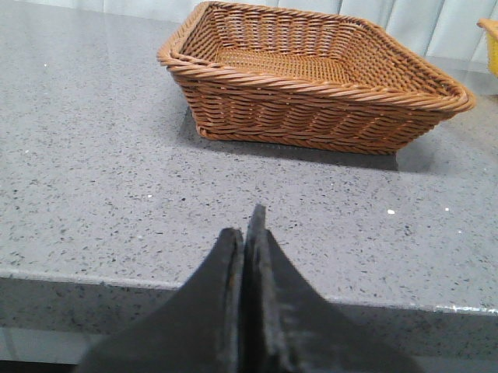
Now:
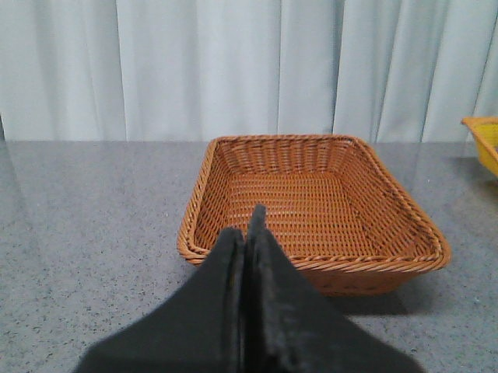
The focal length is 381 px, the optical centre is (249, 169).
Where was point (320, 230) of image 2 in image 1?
hidden
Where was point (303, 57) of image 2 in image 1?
out of view
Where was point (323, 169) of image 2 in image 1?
[324, 55]
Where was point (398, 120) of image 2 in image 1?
[405, 27]
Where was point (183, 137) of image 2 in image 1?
[168, 16]
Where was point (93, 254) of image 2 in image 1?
[55, 87]
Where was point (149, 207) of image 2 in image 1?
[124, 62]
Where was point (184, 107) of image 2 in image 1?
out of view
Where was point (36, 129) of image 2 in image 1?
out of view
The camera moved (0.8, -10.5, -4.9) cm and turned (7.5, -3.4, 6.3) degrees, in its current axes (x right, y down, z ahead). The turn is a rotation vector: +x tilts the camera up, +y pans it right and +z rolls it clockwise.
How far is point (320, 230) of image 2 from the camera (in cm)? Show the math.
In image 1: hidden, so can't triangulate
Estimated depth ≈ 45.7 cm
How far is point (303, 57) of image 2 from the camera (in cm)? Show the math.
In image 1: out of view, so can't triangulate
Estimated depth ≈ 73.5 cm
